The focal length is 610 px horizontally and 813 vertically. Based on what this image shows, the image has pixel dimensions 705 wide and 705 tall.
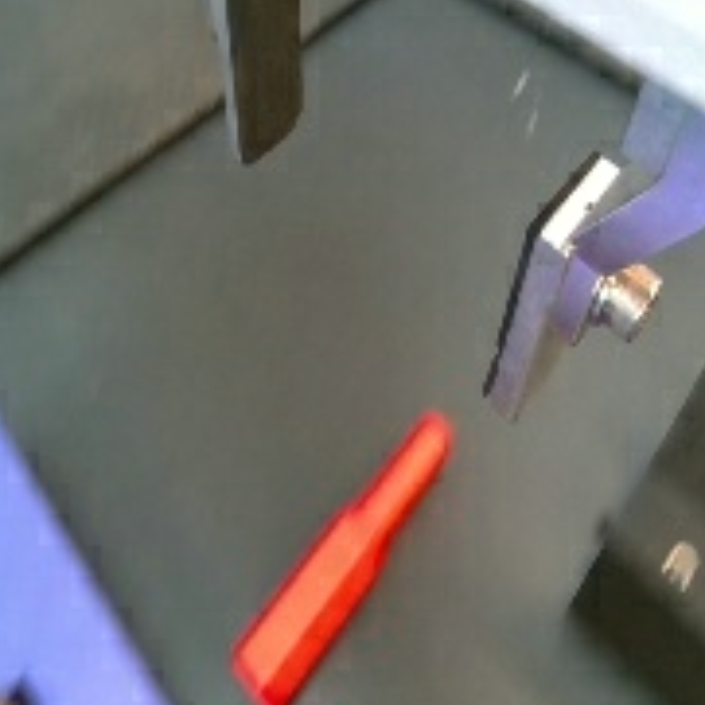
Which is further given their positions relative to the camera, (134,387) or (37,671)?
(134,387)

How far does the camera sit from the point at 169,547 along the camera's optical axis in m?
0.234

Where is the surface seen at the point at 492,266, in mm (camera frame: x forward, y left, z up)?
(302, -69, 32)

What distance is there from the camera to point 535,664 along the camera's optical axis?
0.699 ft

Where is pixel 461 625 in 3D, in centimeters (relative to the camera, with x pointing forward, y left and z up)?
(22.0, -3.9, -7.4)

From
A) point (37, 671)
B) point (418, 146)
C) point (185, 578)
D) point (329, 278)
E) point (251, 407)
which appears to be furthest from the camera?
point (418, 146)

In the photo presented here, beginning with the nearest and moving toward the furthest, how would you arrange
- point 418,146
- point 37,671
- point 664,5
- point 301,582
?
point 664,5 < point 37,671 < point 301,582 < point 418,146

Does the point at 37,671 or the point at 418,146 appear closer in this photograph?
the point at 37,671

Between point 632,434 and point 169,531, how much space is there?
0.192 m

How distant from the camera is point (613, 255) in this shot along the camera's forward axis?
107mm

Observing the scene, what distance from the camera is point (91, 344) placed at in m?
0.280

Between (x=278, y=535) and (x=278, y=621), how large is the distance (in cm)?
3.9

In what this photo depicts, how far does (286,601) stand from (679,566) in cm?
13.9

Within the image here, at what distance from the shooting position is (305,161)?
33.9cm

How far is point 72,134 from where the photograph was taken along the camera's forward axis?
0.313 metres

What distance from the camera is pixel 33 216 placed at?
0.304 metres

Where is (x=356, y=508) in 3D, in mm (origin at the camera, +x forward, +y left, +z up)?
(223, -1, -43)

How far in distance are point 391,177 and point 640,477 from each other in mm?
168

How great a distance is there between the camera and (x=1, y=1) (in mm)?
295

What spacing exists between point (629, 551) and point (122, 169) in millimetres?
280

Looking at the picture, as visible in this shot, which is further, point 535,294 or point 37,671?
point 37,671

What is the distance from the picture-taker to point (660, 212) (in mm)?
98

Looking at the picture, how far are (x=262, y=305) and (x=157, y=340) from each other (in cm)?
5.0
